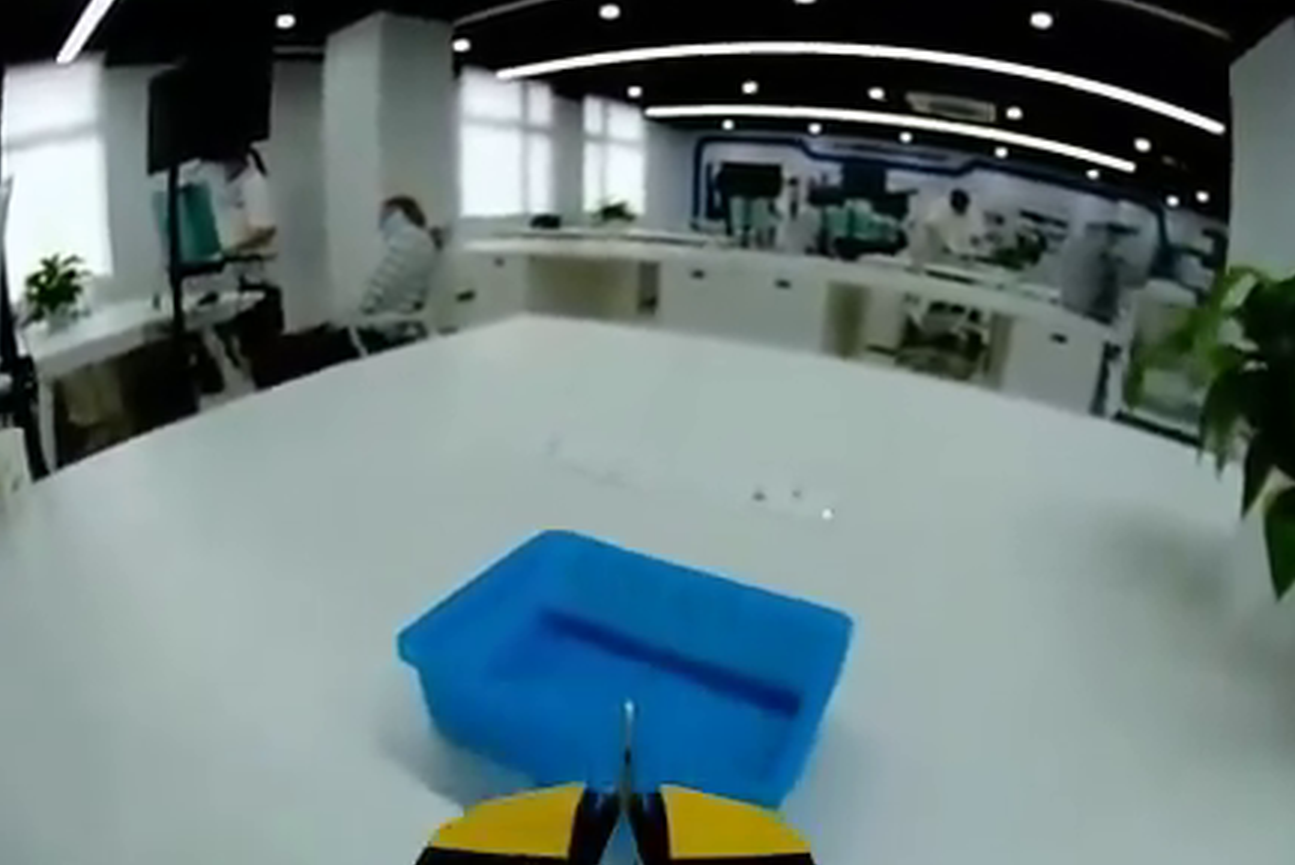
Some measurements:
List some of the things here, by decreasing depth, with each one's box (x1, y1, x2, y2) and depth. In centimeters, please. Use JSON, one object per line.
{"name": "black monitor", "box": [715, 162, 784, 201], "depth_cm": 498.0}
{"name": "black monitor", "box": [840, 159, 888, 204], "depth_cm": 451.9}
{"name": "office chair", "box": [894, 296, 993, 383], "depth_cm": 368.3}
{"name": "office chair", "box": [347, 251, 452, 356], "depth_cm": 214.3}
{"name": "white desk", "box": [452, 233, 1122, 413], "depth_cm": 192.7}
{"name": "black monitor", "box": [147, 51, 272, 174], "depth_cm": 131.1}
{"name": "blue plastic tray", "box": [398, 533, 852, 808], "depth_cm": 31.2}

